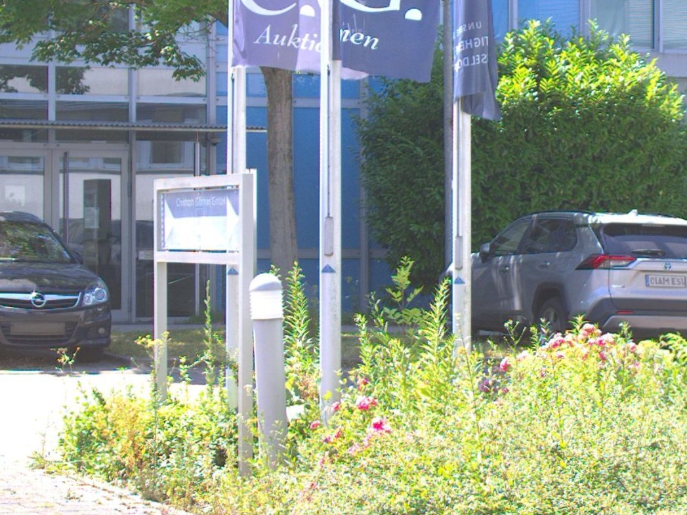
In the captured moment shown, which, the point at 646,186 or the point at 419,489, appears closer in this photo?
the point at 419,489

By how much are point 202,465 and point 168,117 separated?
80.4ft

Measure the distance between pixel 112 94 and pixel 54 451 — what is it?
62.6 ft

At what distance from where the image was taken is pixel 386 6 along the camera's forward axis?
37.4ft

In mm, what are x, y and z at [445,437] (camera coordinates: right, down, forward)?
(417, 733, 9232)

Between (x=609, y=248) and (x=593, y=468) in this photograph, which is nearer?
(x=593, y=468)

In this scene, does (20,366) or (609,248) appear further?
(609,248)

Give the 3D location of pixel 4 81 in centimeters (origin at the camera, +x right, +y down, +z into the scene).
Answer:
(-506, -261, 3363)

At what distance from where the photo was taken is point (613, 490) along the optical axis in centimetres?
790

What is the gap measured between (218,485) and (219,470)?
192 mm

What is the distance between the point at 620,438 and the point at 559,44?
2195 centimetres

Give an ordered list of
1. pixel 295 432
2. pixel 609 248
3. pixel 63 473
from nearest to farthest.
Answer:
pixel 295 432
pixel 63 473
pixel 609 248

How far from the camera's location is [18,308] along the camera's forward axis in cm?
2116

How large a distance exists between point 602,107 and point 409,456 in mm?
21975

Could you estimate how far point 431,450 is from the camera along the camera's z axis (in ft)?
28.7

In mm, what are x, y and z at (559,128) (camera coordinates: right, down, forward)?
(2877, -1707, 29933)

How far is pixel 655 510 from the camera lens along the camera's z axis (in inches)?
301

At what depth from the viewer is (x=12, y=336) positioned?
21105 mm

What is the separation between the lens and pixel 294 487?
1044 cm

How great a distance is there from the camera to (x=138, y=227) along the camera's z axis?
1471 inches

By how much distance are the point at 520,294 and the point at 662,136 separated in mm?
5628

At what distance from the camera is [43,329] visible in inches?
834

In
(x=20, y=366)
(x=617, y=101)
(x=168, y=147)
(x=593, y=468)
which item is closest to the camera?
(x=593, y=468)
